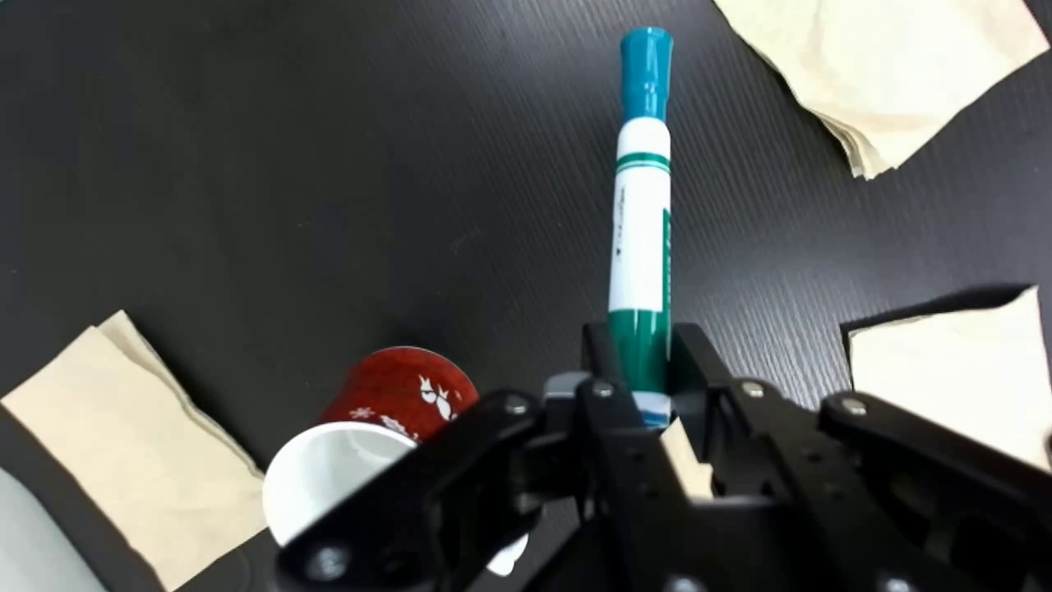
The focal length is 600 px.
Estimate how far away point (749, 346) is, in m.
0.35
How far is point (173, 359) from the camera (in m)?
0.37
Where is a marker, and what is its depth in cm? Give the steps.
Location: (641, 256)
Opposite edges: (614, 227), (670, 227)
Size in pixels = 670 - 614 = 56 px
True size: about 1.7 cm
Depth = focal length * true size / size in pixels = 600 * 1.7 / 56 = 18.2 cm
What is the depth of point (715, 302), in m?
0.34
